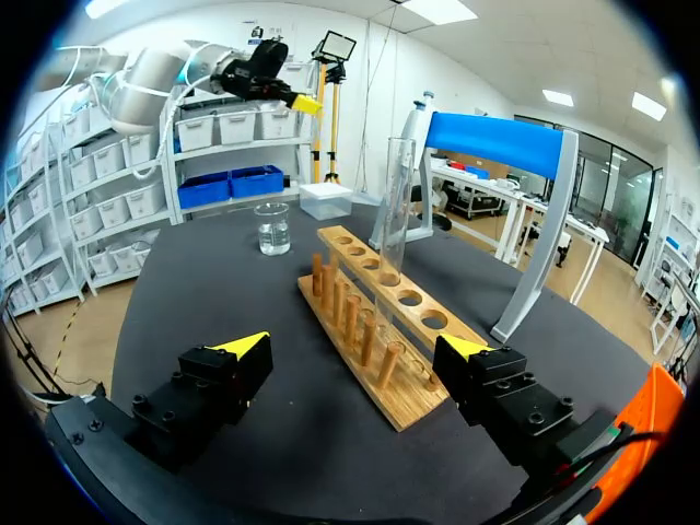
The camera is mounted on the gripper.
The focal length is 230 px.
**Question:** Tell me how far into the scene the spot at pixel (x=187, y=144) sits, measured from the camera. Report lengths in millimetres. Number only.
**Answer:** 1168

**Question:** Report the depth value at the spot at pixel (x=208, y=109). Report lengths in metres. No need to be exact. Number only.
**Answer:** 1.41

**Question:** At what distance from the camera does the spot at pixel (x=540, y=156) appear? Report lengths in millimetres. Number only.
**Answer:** 192

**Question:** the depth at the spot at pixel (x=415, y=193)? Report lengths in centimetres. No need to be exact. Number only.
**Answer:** 183

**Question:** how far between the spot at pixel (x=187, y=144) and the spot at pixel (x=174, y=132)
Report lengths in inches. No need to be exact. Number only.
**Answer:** 8

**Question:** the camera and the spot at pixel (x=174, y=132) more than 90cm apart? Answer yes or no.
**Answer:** Yes.

